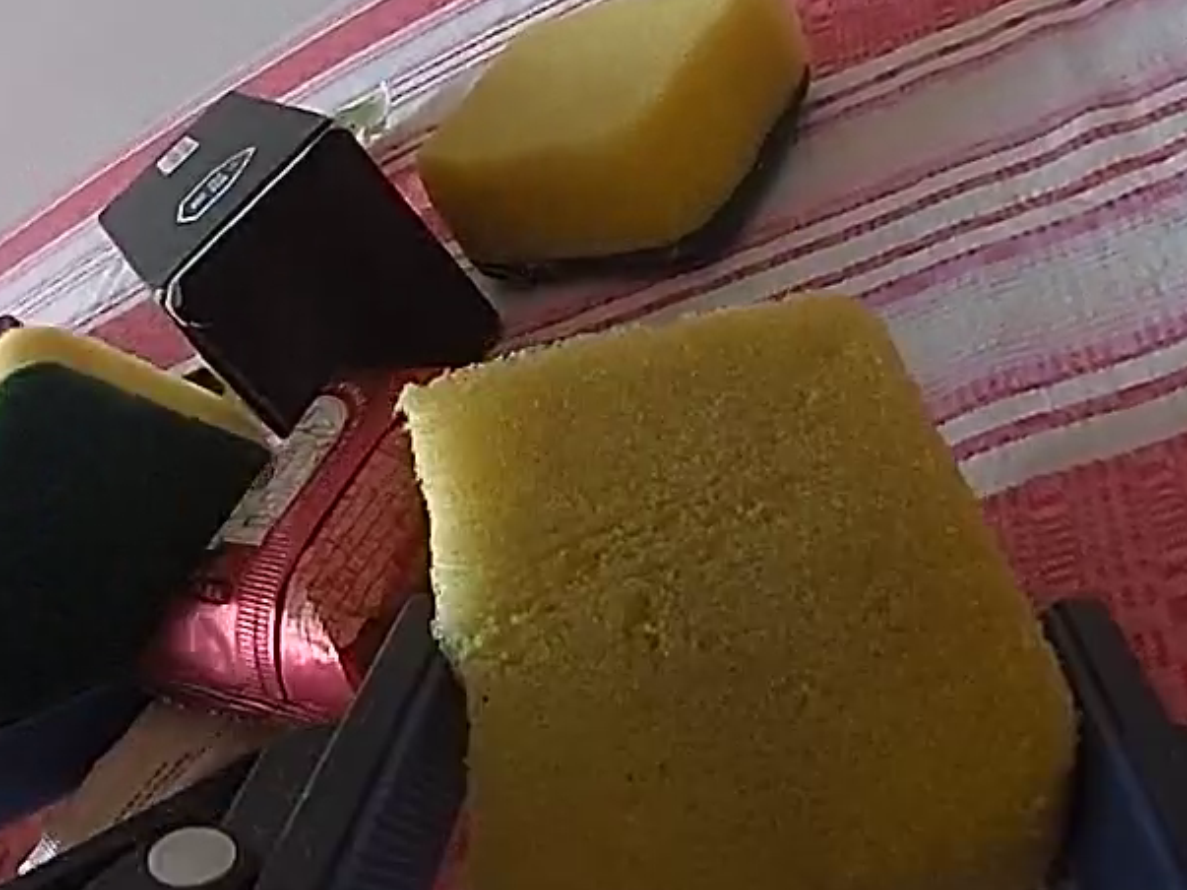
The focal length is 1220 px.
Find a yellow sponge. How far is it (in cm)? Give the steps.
Location: (772, 715)
Edge pixels: (468, 707), (1029, 610)
Size in pixels = √((1029 - 468)² + (707 - 610)²) = 569 px
True size ≈ 5.0 cm
Distance from the camera = focal length · true size / size in pixels = 1220 · 5.0 / 569 = 10.7 cm
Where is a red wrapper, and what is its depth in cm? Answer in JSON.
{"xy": [313, 564], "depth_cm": 15.7}
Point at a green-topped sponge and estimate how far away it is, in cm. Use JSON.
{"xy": [83, 475], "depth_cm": 16.7}
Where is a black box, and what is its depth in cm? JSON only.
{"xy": [268, 235], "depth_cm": 19.9}
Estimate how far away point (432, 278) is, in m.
0.219
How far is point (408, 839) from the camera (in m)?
0.088
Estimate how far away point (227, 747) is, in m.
0.169
